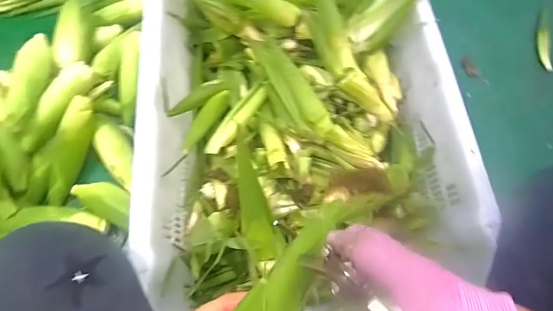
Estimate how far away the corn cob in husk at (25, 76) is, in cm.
79.5
